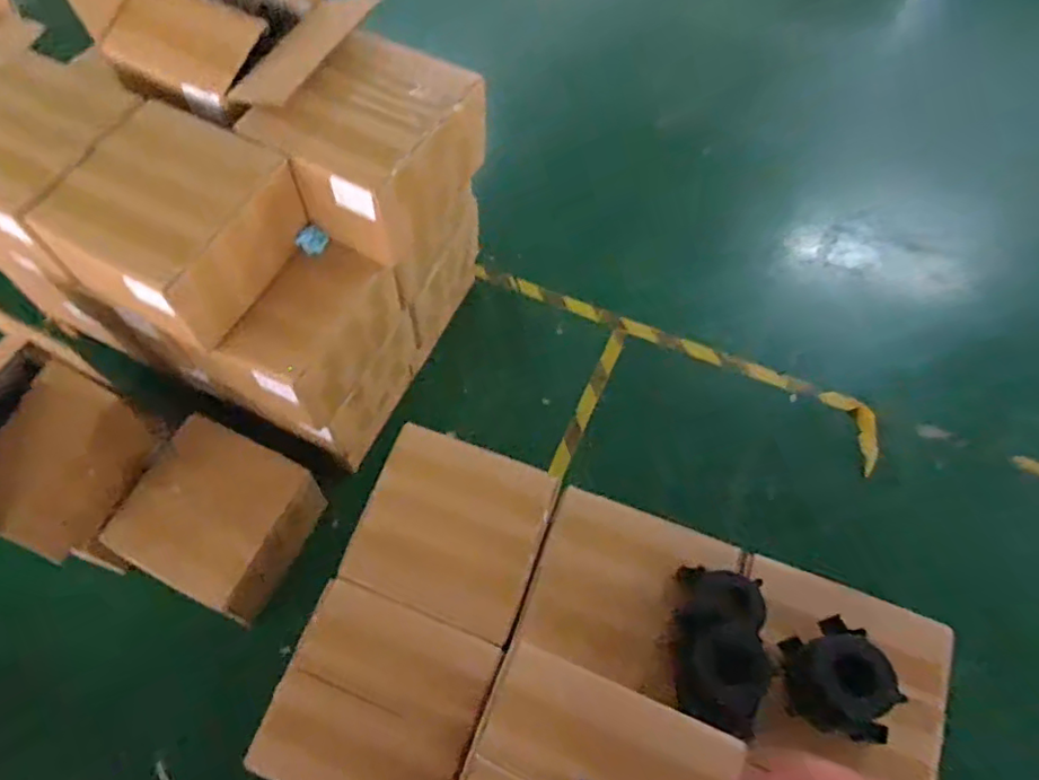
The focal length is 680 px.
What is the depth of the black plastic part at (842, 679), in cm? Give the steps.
Edges: (786, 698), (907, 698)
Real size ≈ 17.8 cm
Size in pixels = 907 - 786 = 121 px
Distance from the camera = focal length × real size / size in pixels = 680 × 17.8 / 121 = 100.0 cm
